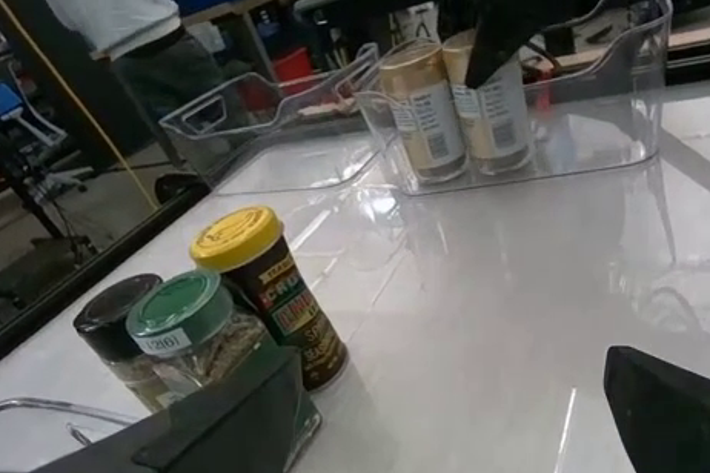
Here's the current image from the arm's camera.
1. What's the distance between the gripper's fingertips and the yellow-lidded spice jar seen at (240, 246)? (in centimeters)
17.2 centimeters
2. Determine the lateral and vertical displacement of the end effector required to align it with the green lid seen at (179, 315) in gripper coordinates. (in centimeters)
10.6 centimeters left, 2.9 centimeters down
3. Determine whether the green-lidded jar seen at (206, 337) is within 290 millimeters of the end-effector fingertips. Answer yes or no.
yes
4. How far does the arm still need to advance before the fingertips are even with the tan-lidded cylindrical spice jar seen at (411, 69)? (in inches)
14.0 inches
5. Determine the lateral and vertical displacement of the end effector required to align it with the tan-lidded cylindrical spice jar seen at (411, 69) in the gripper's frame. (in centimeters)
1.1 centimeters left, 8.0 centimeters up
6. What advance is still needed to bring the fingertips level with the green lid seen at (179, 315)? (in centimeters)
9.2 centimeters
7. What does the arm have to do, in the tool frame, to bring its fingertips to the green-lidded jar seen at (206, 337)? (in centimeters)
9.7 centimeters left, 4.0 centimeters down, 9.5 centimeters forward
